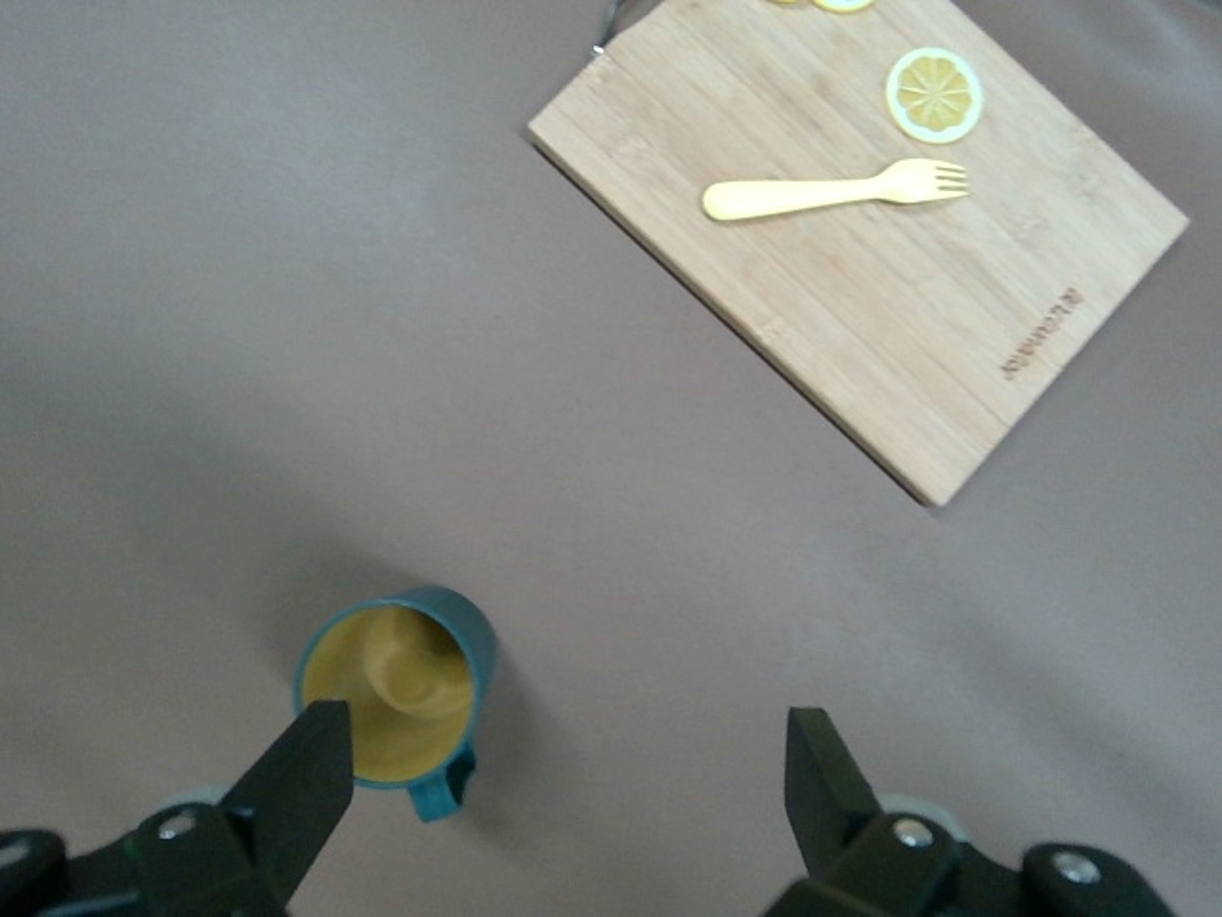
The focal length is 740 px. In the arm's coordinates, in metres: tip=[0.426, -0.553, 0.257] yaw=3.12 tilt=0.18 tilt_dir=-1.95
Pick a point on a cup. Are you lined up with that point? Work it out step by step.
Cup: at (409, 658)
Where the gripper would land: (572, 612)
Error right in the picture ≈ -0.093 m
Error up in the picture ≈ -0.023 m
Picture right, in the arm's axes = (cos(yaw), sin(yaw)) = (cos(3.12), sin(3.12)) = (-1.000, 0.022)
Picture up, in the arm's axes = (-sin(yaw), cos(yaw)) = (-0.022, -1.000)
Move = error right × picture right + error up × picture up = -0.093 × (-1.000, 0.022) + (-0.023) × (-0.022, -1.000) = (0.094, 0.021) m
Target = tip + move = (0.426, -0.553) + (0.094, 0.021) = (0.520, -0.532) m
Length of the move = √(0.094² + 0.021²) = 0.096 m
Lined up (within 0.02 m)? 0.096 ≥ 0.02, so no
